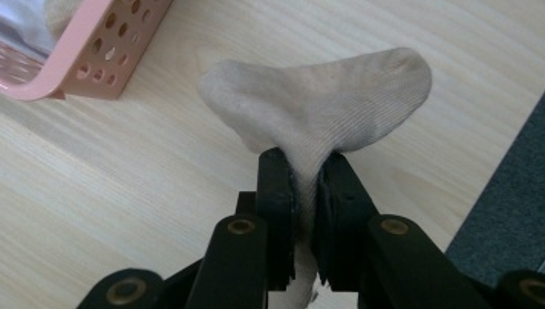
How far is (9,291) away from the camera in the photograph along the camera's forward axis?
0.235 meters

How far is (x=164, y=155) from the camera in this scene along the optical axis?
0.228m

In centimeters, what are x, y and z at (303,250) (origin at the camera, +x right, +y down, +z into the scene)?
(0.9, 2.9, 10.1)

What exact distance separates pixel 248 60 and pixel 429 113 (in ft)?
0.412

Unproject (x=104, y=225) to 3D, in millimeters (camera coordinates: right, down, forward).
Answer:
(-117, 50, 231)

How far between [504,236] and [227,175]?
3.296 ft

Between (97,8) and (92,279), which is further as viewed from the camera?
(92,279)

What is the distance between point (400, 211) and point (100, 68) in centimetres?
20.6

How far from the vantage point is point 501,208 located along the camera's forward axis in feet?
3.029

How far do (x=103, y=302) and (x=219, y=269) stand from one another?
0.019m

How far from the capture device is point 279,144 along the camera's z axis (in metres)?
0.112

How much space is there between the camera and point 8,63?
0.565 feet

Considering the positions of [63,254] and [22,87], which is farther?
[63,254]

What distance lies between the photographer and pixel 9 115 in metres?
0.230

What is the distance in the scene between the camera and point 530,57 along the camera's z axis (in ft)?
0.716

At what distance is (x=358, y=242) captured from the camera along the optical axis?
0.077m

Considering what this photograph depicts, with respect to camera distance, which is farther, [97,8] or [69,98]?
[69,98]

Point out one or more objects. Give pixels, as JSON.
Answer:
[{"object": "beige sock", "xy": [322, 101]}]
